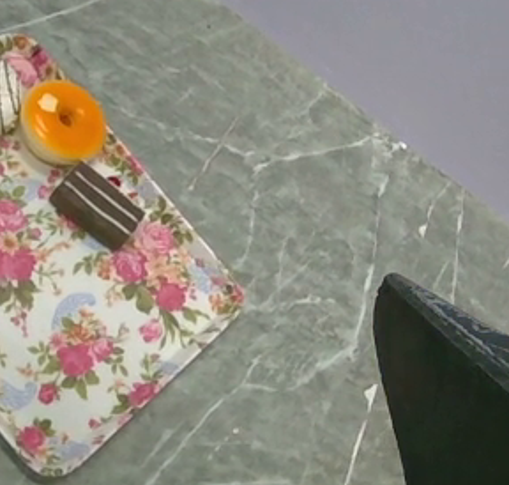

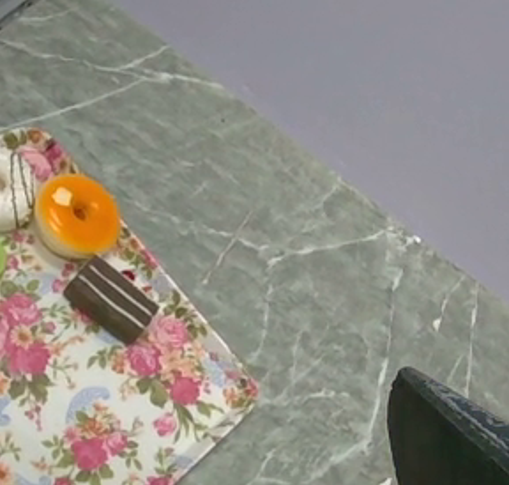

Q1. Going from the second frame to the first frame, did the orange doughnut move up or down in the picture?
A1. up

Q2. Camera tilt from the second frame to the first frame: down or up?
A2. down

